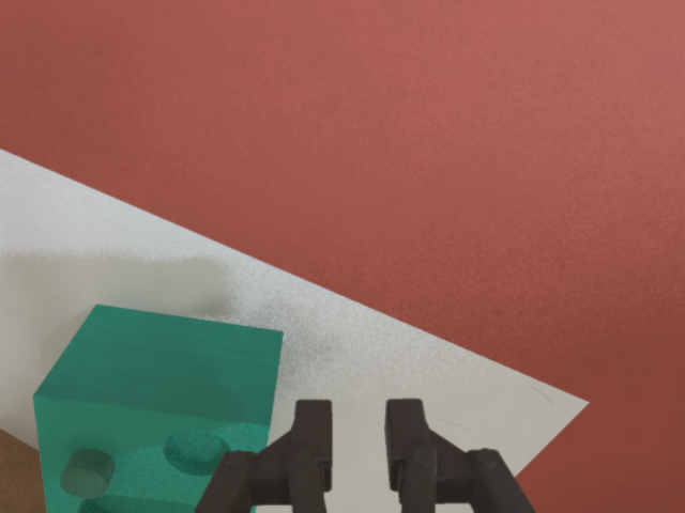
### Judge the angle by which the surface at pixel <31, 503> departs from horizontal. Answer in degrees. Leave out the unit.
90

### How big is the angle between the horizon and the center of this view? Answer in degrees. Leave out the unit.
61

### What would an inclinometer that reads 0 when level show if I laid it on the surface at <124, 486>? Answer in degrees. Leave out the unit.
0

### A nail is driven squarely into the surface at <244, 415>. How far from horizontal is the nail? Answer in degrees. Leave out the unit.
0

